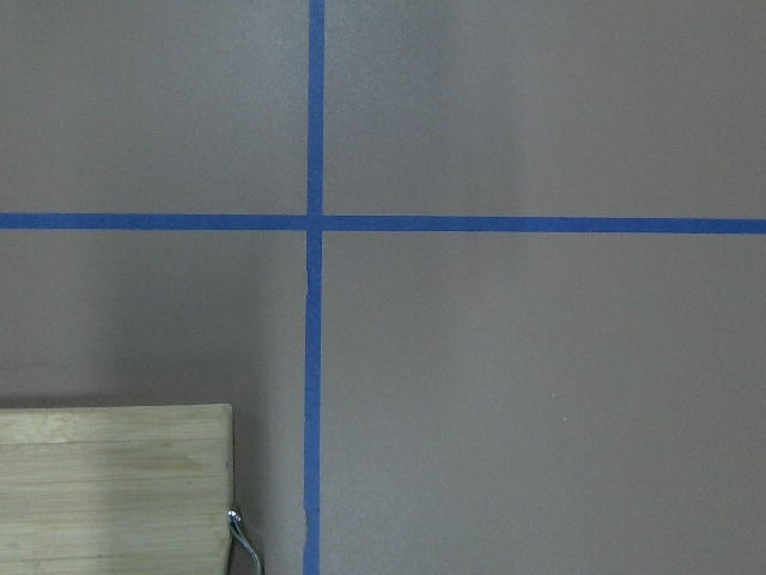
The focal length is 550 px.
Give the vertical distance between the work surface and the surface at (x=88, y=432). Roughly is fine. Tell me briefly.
It's 2 cm up.
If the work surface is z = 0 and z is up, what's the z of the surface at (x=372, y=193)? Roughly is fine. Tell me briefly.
Its height is 0 cm.
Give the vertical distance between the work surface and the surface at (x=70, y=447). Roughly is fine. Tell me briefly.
Its height is 2 cm.
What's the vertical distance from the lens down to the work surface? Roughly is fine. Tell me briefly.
The camera is at 36 cm.
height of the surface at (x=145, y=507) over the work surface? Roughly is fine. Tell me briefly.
Its height is 2 cm.
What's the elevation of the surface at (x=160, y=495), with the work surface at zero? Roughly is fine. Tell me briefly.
It's 2 cm up.
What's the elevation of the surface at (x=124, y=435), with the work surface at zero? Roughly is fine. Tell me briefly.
Its height is 2 cm.
